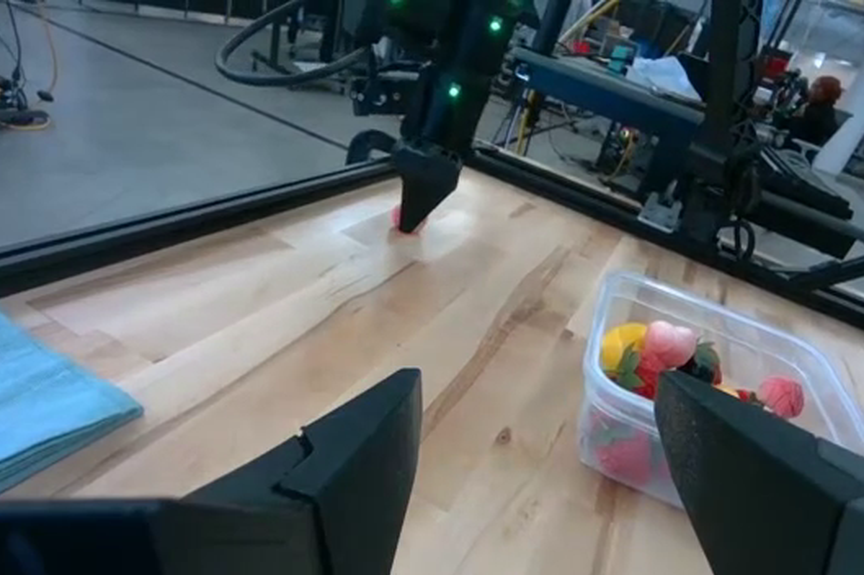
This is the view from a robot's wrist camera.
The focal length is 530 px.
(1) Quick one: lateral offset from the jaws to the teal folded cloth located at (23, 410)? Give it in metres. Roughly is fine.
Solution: It's 0.23 metres left.
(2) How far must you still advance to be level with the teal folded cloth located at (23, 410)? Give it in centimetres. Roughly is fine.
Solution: Around 11 centimetres to go.
